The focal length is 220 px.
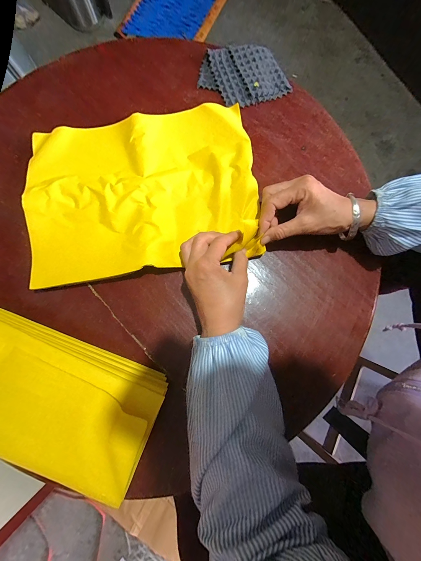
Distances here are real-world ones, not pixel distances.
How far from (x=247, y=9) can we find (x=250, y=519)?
188.5cm

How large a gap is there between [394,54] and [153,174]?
4.868ft

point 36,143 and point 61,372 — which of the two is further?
point 36,143

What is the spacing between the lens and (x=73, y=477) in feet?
0.69

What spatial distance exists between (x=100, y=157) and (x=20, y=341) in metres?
0.29

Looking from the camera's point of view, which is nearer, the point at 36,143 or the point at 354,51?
the point at 36,143

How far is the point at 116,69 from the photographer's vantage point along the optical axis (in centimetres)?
40.4

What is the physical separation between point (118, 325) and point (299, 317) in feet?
0.87

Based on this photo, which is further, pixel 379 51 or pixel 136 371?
pixel 379 51

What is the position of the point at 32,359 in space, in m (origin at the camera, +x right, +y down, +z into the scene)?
(-0.192, 0.085, 0.236)

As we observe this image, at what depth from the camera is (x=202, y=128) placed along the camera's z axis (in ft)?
1.18

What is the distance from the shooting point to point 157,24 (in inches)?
28.44

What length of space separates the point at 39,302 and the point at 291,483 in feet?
1.27

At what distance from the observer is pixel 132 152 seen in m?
0.35

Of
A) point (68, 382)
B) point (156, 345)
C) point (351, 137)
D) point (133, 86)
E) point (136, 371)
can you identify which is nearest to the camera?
point (68, 382)

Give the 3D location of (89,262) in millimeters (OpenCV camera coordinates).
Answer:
(-177, -27, 321)

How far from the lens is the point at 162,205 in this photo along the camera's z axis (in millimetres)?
337

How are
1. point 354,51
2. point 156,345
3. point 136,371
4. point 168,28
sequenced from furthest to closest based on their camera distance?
point 354,51, point 168,28, point 156,345, point 136,371

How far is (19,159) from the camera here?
376mm

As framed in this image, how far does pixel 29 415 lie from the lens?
217 mm

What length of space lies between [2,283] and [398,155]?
144.8cm

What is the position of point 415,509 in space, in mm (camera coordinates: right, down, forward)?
(144, 161, 154)

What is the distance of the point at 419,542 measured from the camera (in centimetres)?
13.9
